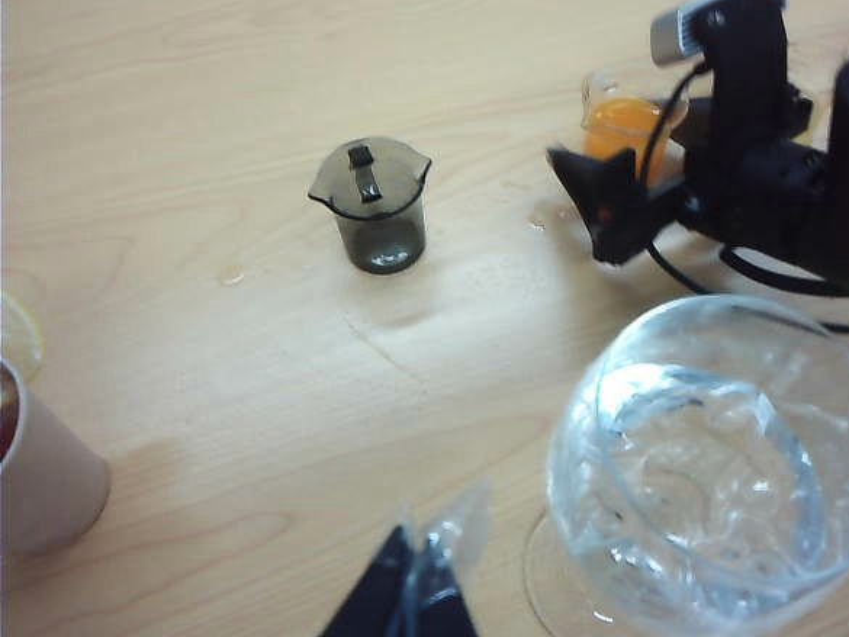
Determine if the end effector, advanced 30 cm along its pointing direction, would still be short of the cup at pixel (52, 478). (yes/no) No
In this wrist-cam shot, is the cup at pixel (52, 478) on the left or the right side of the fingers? Left
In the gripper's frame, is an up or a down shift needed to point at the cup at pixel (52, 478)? Down
